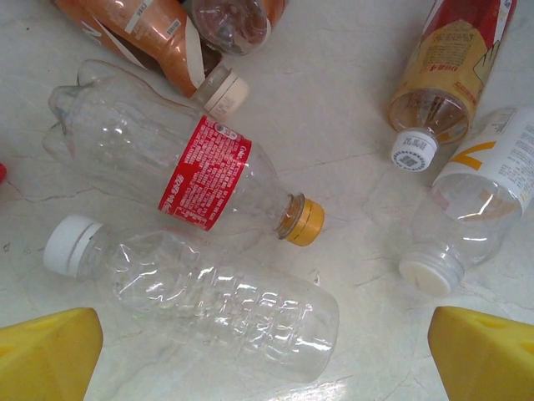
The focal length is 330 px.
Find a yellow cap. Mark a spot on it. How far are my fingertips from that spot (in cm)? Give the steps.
Where the fingertips would meet: pixel (265, 325), depth ≈ 9.3 cm
Yellow cap: pixel (309, 225), depth ≈ 19.9 cm
Forward = object depth - fingertip depth = 19.9 - 9.3 = 10.6 cm
Right of the fingertips ≈ 2.8 cm
Down from the fingertips ≈ -2.0 cm
Distance = √(forward² + right² + down²) = √(10.6² + 2.8² + (-2.0)²) = 11.1 cm
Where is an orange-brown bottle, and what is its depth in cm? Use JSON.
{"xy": [153, 32], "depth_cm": 19.0}
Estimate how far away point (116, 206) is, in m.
0.203
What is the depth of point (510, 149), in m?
0.253
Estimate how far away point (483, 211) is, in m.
0.239
